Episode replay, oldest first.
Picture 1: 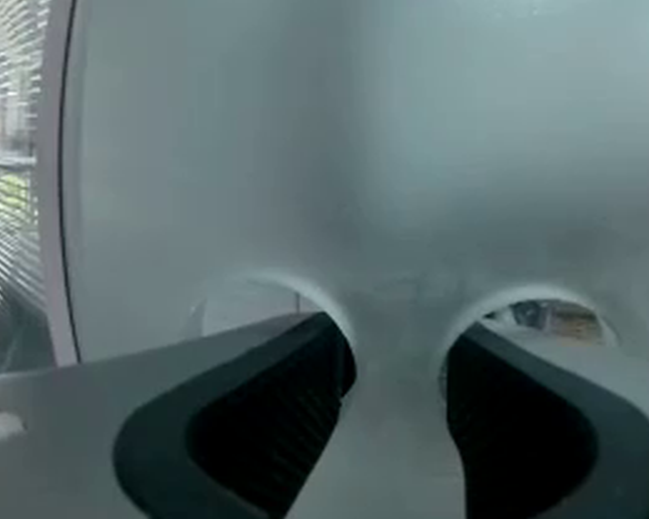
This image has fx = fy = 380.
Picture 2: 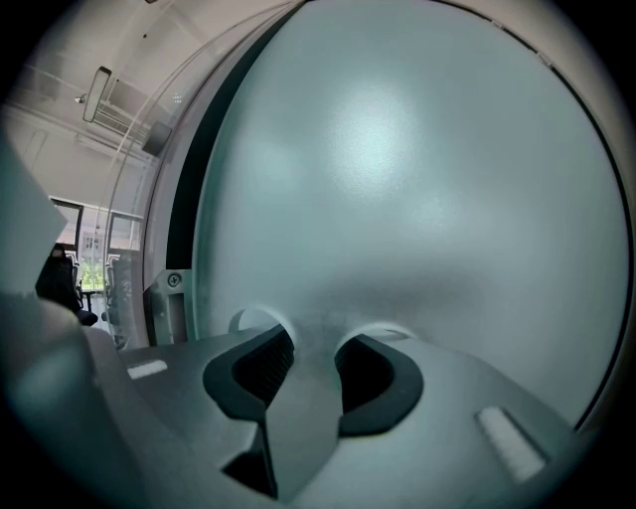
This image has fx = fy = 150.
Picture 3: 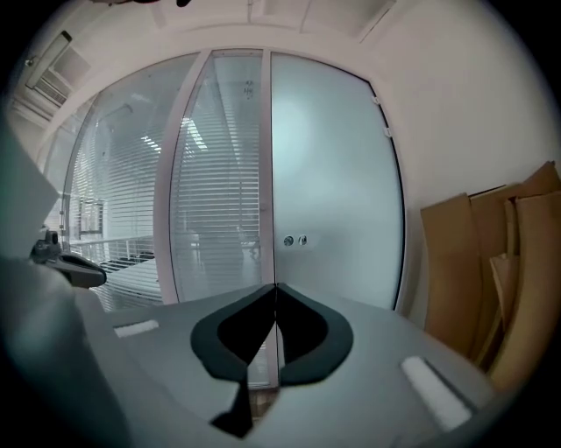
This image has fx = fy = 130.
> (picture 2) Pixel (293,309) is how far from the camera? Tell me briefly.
The z-distance from the camera to pixel (293,309) is 96 mm.
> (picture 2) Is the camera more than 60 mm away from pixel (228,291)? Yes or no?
Yes.
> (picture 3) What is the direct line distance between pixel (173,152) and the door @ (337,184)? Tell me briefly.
The straight-line distance between pixel (173,152) and the door @ (337,184) is 733 mm.
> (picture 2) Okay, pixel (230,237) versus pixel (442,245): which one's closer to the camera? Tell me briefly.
Between pixel (230,237) and pixel (442,245), the one more in the foreground is pixel (442,245).
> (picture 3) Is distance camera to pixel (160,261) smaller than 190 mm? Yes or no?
No.
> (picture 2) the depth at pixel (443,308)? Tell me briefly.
Measured from the camera, pixel (443,308) is 72 mm away.
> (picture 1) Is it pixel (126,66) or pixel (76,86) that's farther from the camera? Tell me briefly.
Checking pixel (126,66) against pixel (76,86), the farther from the camera turns out to be pixel (76,86).
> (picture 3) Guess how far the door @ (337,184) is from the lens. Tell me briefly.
The door @ (337,184) is at a depth of 575 mm.
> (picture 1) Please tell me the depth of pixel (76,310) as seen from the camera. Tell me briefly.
Pixel (76,310) lies at roughly 525 mm from the camera.
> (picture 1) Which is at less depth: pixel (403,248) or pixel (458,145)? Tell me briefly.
Between pixel (403,248) and pixel (458,145), the one closer to the camera is pixel (458,145).
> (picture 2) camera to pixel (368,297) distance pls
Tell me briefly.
Pixel (368,297) is at a depth of 85 mm.
